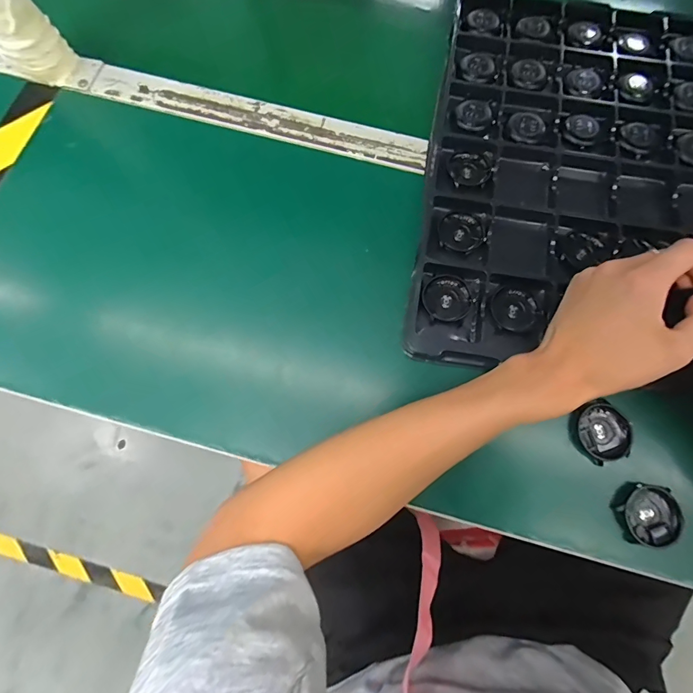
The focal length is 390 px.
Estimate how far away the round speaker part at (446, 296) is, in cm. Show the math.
Endpoints: (421, 299), (472, 299)
Real span: about 4.6 cm
Apparent span = 472 - 421 = 51 px
Depth = focal length * real span / apparent span = 390 * 4.6 / 51 = 35.2 cm
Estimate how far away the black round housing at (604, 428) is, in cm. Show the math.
Endpoints: (588, 403), (617, 460)
Real span: about 5.3 cm
Apparent span = sqrt((617 - 588)^2 + (460 - 403)^2) = 64 px
Depth = focal length * real span / apparent span = 390 * 5.3 / 64 = 32.3 cm
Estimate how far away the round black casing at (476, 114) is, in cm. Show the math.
Endpoints: (454, 116), (493, 116)
Real span: about 4.2 cm
Apparent span = 493 - 454 = 39 px
Depth = focal length * real span / apparent span = 390 * 4.2 / 39 = 42.0 cm
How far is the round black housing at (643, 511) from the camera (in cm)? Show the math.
Endpoints: (615, 515), (683, 515)
Real span: about 5.4 cm
Apparent span = 683 - 615 = 68 px
Depth = focal length * real span / apparent span = 390 * 5.4 / 68 = 31.0 cm
